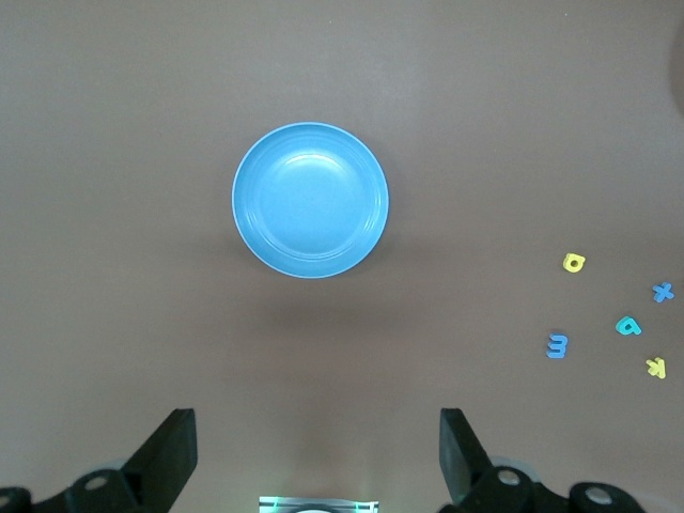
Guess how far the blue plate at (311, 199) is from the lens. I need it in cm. 54.1 centimeters
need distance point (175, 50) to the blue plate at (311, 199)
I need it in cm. 24.3 centimeters
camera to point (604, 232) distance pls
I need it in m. 0.569 meters
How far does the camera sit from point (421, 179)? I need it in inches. 21.5 inches
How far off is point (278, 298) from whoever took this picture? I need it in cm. 58.2 centimeters
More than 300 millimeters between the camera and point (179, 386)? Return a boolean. true
